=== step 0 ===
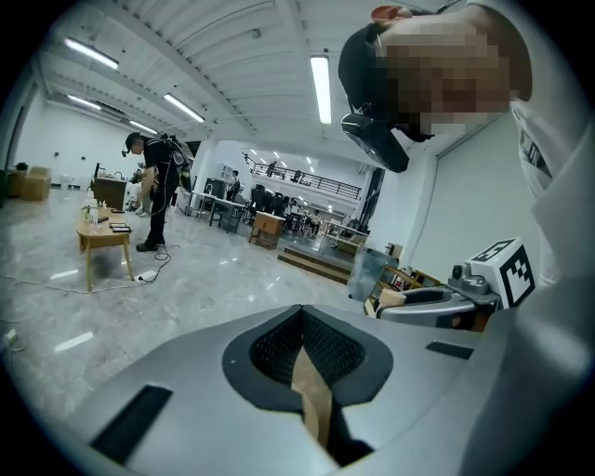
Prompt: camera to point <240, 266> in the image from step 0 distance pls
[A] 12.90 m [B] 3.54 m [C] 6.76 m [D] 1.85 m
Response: [D] 1.85 m

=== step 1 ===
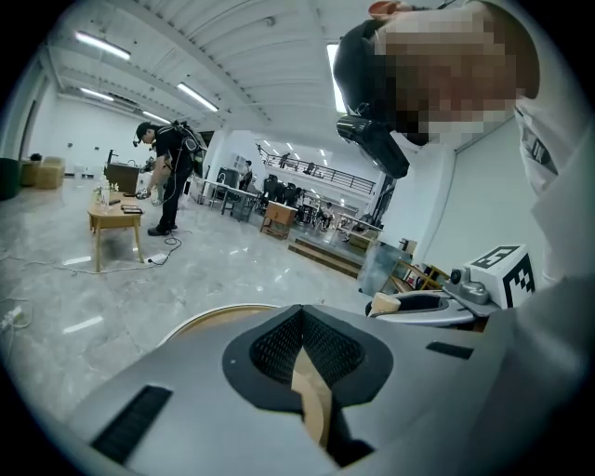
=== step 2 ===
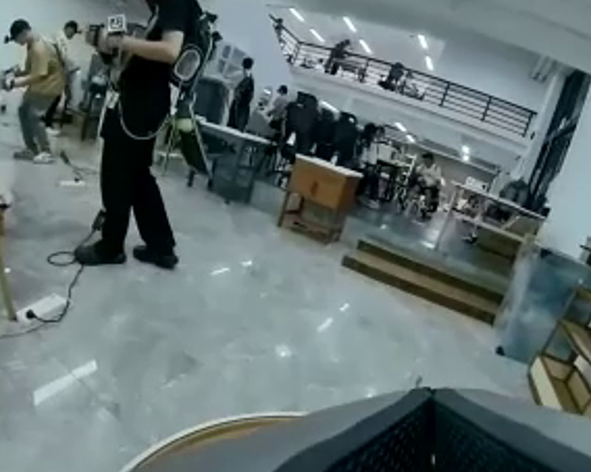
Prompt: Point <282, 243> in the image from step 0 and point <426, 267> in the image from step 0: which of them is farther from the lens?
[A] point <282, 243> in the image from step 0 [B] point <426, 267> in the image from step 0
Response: [A] point <282, 243> in the image from step 0

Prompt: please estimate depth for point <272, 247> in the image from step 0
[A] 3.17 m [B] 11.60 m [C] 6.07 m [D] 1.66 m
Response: [A] 3.17 m

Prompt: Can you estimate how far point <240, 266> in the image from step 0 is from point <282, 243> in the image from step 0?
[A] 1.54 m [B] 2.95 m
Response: [A] 1.54 m

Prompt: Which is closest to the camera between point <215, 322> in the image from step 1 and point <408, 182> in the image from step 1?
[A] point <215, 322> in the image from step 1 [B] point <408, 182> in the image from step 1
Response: [A] point <215, 322> in the image from step 1

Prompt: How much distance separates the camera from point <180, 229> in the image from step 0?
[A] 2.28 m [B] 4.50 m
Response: [A] 2.28 m

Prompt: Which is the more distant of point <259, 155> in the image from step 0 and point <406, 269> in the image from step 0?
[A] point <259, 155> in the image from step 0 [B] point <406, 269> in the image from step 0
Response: [A] point <259, 155> in the image from step 0

